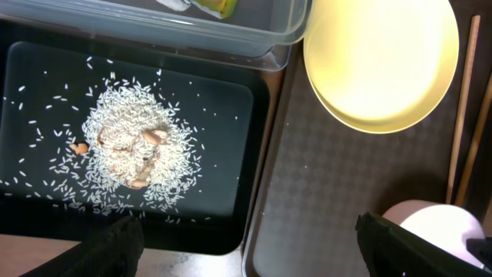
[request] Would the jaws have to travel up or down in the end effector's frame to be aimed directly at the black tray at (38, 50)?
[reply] up
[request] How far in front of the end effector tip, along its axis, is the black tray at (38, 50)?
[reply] 0.187 m
